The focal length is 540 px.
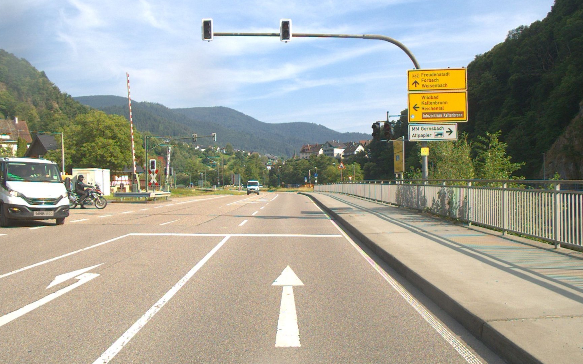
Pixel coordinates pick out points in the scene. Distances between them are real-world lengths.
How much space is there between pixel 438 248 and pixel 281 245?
3.93 metres

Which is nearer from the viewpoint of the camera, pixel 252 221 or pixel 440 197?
pixel 440 197

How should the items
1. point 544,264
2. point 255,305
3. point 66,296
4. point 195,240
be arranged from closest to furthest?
point 255,305 < point 66,296 < point 544,264 < point 195,240

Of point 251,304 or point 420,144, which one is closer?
point 251,304

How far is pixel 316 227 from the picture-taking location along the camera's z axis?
1786 cm

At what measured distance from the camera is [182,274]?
898cm

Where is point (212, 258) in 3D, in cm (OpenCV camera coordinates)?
(-160, 147, 1089)

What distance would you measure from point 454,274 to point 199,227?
37.9 ft

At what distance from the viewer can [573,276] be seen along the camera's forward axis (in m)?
7.33

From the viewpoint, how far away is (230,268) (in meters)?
9.61

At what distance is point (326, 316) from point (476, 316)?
1.65 meters

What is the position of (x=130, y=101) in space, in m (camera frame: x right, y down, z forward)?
(-11.70, -5.59, 39.28)

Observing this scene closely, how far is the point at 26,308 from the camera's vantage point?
653cm

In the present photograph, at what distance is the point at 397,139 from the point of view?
80.9ft

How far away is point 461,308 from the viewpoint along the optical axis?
609cm

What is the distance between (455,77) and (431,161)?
3.58 m

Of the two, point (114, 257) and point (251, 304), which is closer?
point (251, 304)

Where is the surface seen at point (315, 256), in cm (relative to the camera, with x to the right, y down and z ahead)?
(50, 146, 1119)

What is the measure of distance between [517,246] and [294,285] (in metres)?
4.90

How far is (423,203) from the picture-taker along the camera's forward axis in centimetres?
2005

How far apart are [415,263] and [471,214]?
20.6 ft

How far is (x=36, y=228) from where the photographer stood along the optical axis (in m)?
17.5

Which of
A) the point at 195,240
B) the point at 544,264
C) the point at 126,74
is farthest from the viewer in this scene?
the point at 126,74
